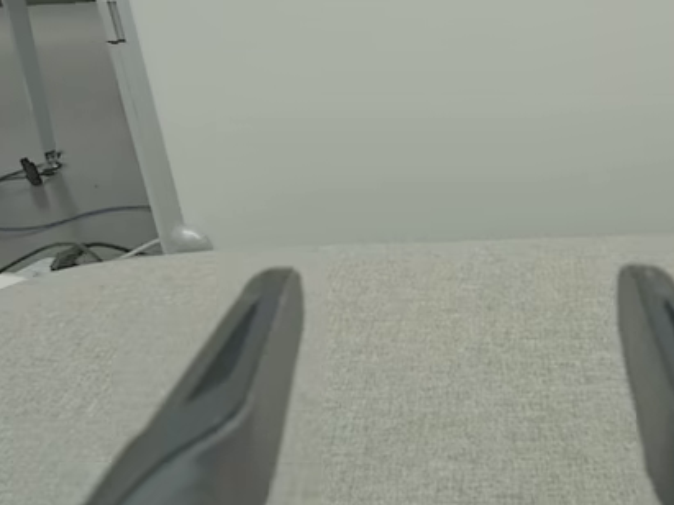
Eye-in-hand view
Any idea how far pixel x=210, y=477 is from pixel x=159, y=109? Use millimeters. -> Around 677 mm.
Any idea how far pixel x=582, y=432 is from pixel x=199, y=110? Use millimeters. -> Around 507 mm.
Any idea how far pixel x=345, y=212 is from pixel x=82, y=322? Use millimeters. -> Around 333 mm.
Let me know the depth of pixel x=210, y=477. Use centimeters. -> Around 7.6 cm.
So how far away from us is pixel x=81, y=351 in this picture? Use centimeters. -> Around 40.8 cm.
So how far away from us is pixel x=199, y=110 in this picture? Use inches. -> Around 28.0 in.
